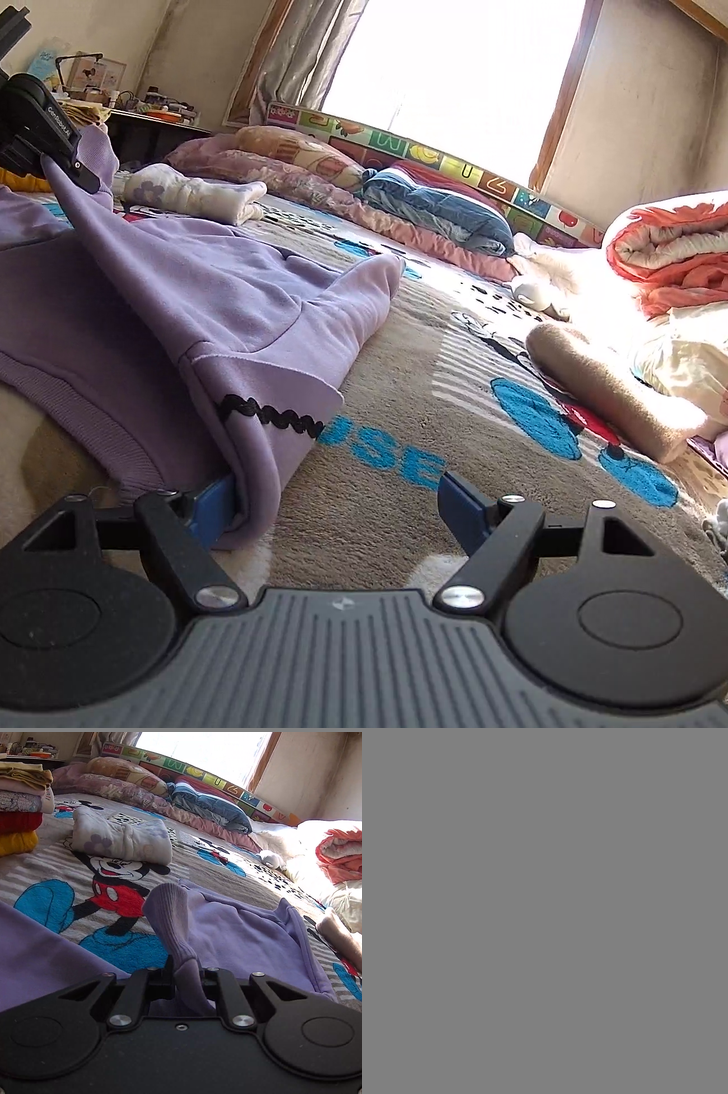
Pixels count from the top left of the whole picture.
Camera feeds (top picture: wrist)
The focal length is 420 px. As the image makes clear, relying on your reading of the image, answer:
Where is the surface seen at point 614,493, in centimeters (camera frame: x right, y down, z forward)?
(18.5, 9.2, 25.6)

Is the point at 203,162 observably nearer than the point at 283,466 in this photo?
No

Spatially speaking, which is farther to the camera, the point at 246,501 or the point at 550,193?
the point at 550,193

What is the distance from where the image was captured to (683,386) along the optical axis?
1.836 feet

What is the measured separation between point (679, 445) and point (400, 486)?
390mm

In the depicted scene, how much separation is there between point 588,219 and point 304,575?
1962mm

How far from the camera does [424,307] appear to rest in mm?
535

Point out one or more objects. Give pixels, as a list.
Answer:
- purple sweatshirt [189,303]

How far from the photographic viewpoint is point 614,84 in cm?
136.9

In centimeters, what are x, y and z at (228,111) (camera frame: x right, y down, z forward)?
(-66.9, -130.1, 177.6)

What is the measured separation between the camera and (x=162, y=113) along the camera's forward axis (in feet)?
4.825

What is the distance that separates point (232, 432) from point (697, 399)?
0.723 m

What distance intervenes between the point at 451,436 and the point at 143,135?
244.6 centimetres

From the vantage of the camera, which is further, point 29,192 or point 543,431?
point 29,192

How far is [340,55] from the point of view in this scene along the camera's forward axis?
155.6 cm

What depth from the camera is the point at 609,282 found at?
91.2 cm

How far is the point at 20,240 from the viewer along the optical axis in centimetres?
24.6

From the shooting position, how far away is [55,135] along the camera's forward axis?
0.208m
